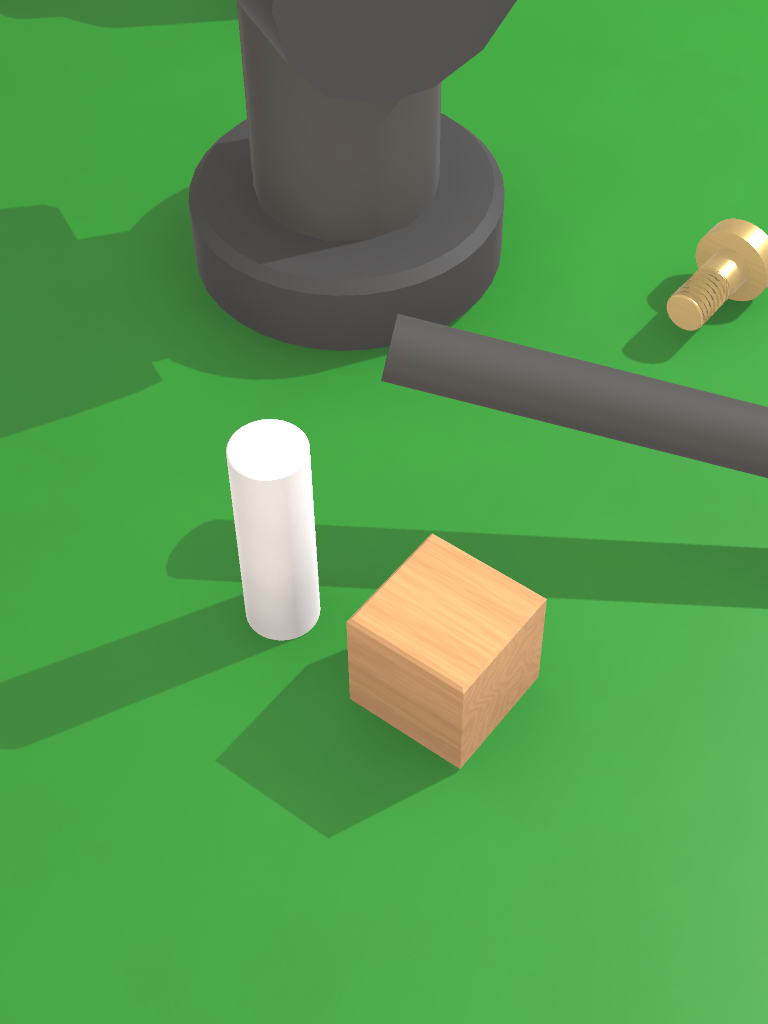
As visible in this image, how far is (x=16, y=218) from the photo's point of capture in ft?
2.174

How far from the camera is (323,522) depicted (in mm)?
556

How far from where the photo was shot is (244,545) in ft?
1.620

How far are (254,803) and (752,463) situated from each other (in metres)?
0.187

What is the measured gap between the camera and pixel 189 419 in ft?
1.931

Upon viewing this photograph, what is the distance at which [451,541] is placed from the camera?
1.806ft

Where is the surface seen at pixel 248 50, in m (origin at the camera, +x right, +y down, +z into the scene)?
(-0.046, -0.157, 0.558)

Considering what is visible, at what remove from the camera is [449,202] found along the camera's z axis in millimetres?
611

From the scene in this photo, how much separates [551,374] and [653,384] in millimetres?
33

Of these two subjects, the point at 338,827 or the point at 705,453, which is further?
the point at 705,453

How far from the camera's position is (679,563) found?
54.3cm

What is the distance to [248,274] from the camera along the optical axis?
0.592 m

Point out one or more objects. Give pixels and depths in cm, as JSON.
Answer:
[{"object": "bolt", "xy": [722, 273], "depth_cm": 60.3}, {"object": "cylinder", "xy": [275, 527], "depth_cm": 48.1}]

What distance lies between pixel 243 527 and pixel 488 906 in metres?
0.131

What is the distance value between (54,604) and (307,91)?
0.191 meters

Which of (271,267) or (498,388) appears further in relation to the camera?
(271,267)

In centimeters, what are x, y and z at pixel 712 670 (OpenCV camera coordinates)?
(10.3, 5.0, 51.5)

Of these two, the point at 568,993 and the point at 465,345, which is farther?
the point at 465,345
